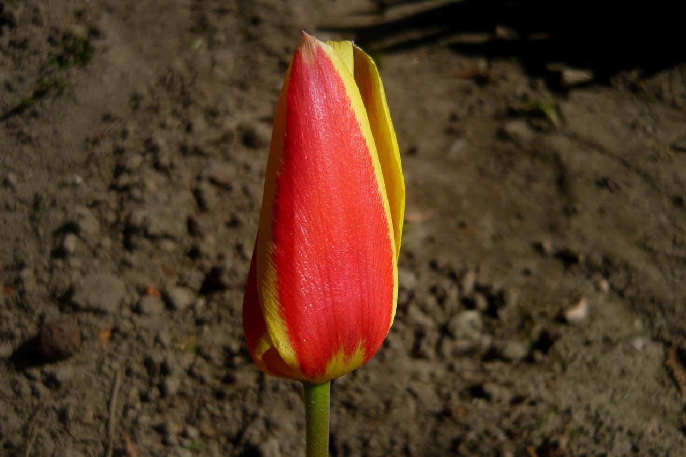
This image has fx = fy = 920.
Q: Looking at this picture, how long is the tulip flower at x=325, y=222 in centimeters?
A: Physically, the tulip flower at x=325, y=222 is about 8.8 centimetres in length.
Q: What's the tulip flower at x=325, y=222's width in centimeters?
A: The tulip flower at x=325, y=222 has a width of 3.1 centimetres.
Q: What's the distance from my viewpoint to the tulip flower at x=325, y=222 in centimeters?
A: In this image, the depth of the tulip flower at x=325, y=222 is roughly 19.8 centimetres.
